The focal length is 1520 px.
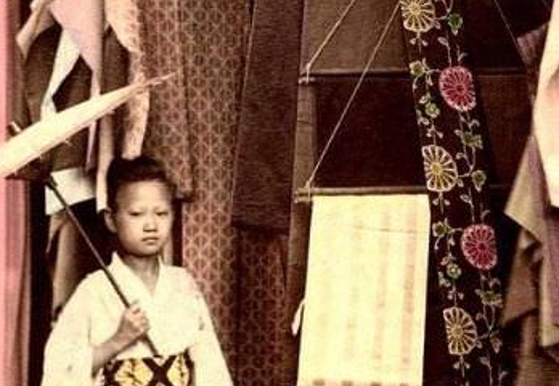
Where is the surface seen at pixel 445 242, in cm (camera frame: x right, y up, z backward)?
(48, -14, -440)

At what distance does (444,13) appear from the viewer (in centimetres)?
446

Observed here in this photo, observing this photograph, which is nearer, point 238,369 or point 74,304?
point 74,304

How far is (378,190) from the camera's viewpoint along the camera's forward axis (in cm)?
430

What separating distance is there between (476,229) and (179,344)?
100 cm

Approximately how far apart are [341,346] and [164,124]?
0.94m

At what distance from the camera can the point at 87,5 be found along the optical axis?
4.52 metres

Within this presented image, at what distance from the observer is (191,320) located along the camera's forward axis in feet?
13.2

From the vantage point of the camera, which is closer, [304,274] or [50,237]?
[304,274]

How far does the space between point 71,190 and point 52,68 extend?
403mm

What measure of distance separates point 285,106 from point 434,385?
36.4 inches

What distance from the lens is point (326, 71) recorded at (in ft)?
14.1

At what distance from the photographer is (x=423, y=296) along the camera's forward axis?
13.5ft

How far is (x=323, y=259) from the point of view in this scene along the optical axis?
13.3ft

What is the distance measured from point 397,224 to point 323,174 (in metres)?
0.30

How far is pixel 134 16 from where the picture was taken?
4516 millimetres

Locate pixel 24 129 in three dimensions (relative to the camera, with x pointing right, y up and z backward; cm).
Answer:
(-71, 18, -433)

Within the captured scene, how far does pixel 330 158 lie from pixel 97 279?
2.50ft

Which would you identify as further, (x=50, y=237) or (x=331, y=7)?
(x=50, y=237)

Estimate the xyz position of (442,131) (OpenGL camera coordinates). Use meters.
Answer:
(0.48, 0.18, -4.42)

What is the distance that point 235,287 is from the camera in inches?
186
